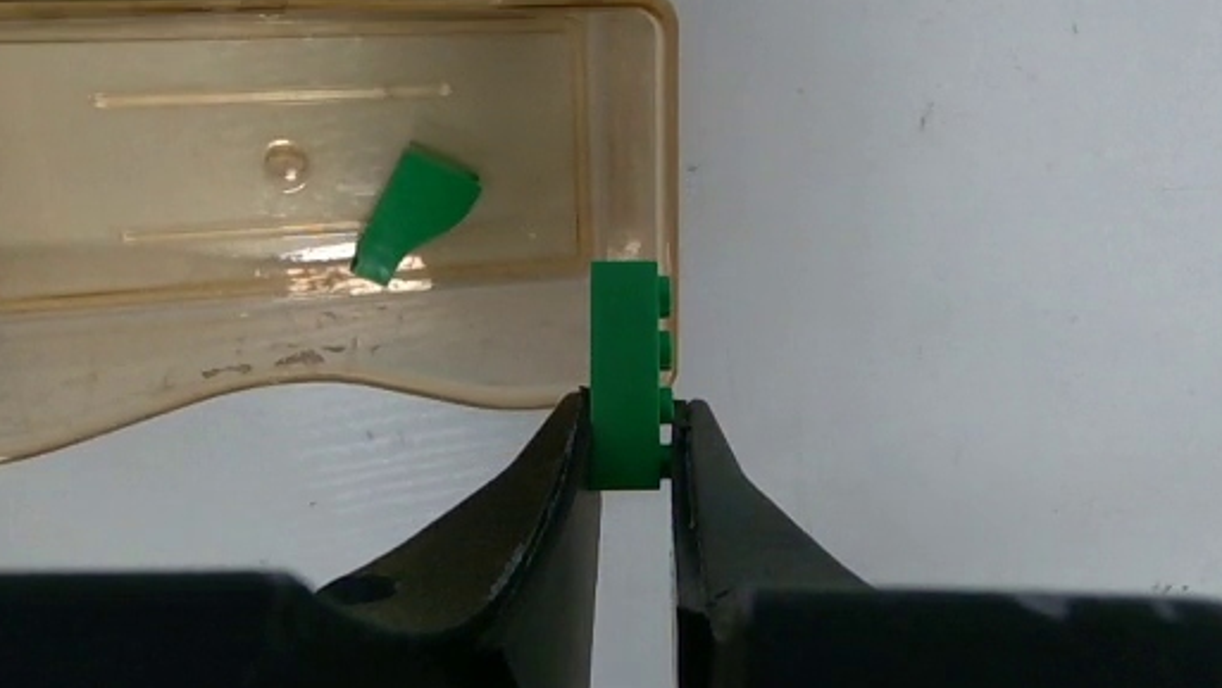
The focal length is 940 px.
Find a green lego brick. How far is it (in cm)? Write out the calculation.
Pixel: (625, 360)
Edge pixels: (632, 260), (632, 489)
Span in pixels = 489 - 260 = 229 px
Actual span: about 3.2 cm
Depth = focal length * actual span / span in pixels = 940 * 3.2 / 229 = 13.1 cm
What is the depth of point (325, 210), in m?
0.227
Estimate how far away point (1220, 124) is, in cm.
28.2
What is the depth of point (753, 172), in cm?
25.1
